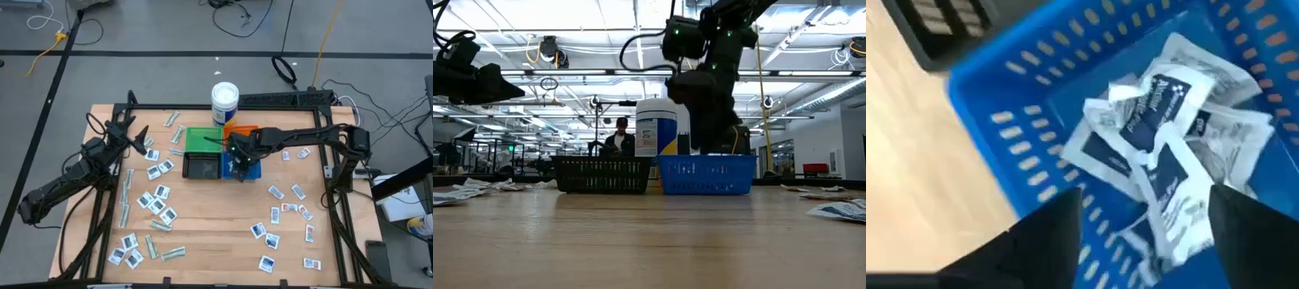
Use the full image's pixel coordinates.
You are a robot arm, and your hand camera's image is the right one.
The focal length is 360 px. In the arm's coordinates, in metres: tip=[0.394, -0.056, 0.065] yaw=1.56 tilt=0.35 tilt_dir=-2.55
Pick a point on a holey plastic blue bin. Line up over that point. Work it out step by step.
Holey plastic blue bin: at (1009, 127)
Where the gripper would land: (1154, 179)
Gap right in the image ≈ -0.055 m
Gap up in the image ≈ 0.020 m
Image right, in the arm's axes = (cos(yaw), sin(yaw)) = (cos(1.56), sin(1.56)) = (0.011, 1.000)
Image up, in the arm's axes = (-sin(yaw), cos(yaw)) = (-1.000, 0.011)
Move = gap right · image right + gap up · image up = -0.055 · (0.011, 1.000) + 0.020 · (-1.000, 0.011) = (-0.021, -0.055) m
Goal = tip + move = (0.394, -0.056) + (-0.021, -0.055) = (0.373, -0.111) m
Length of the move = √((-0.021)² + (-0.055)²) = 0.059 m
Lined up already (within 0.02 m)? 0.059 ≥ 0.02, so no
